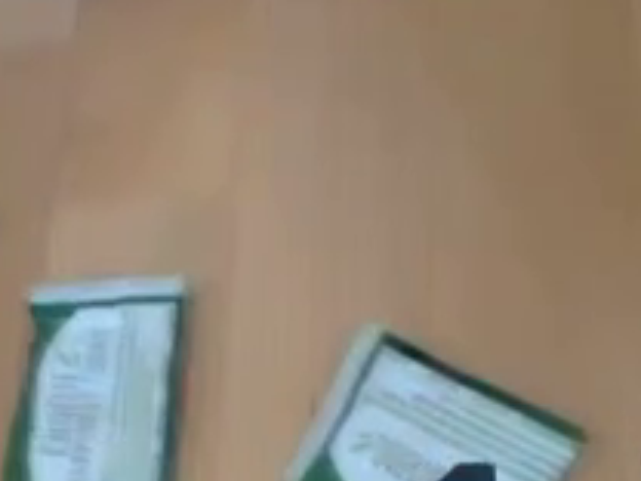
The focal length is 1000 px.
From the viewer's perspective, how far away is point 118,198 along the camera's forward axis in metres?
0.251

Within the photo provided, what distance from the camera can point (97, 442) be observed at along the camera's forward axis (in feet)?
0.736

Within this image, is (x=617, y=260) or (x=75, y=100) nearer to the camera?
(x=617, y=260)

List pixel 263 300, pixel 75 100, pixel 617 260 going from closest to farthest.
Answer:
1. pixel 617 260
2. pixel 263 300
3. pixel 75 100

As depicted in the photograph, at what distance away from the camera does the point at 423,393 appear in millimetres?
207

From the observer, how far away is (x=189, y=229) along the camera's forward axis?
0.241 m

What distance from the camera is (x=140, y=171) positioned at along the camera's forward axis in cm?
25.2

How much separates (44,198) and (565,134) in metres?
0.128

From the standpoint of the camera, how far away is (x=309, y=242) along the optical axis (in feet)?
0.755

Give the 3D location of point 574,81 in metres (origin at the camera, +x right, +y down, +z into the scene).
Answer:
(0.058, -0.036, 0.225)

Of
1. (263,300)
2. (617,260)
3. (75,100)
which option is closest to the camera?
(617,260)

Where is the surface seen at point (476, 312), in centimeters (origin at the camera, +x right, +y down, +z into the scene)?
(3.3, 1.6, 21.0)

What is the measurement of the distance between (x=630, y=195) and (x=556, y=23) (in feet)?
0.156

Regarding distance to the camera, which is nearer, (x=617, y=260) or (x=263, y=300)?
(x=617, y=260)

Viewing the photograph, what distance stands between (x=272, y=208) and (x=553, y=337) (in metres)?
0.073

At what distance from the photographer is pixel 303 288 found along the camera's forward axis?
0.226m

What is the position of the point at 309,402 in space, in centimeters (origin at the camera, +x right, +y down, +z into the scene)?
(-0.2, 3.5, 21.4)

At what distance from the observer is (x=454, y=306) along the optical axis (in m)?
0.213

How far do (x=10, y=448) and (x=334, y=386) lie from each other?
0.076 metres

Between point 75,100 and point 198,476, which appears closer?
point 198,476

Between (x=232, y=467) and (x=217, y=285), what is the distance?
0.140 ft

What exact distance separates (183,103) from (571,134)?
9.6 cm

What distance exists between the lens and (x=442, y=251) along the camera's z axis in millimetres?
219
